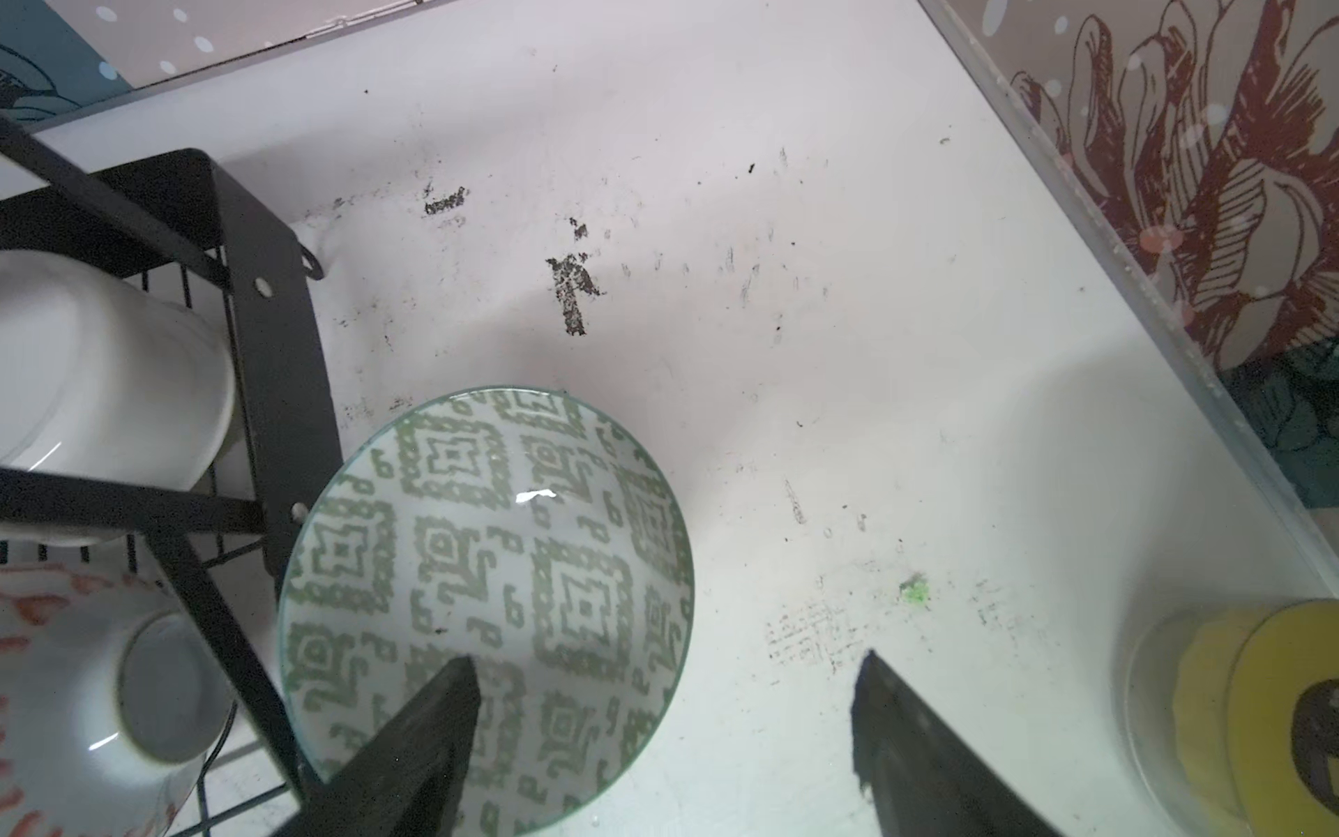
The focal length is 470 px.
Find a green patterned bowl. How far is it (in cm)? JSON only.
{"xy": [495, 536], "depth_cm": 18.6}
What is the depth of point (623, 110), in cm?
29.3
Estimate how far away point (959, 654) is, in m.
0.218
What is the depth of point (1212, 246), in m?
0.280
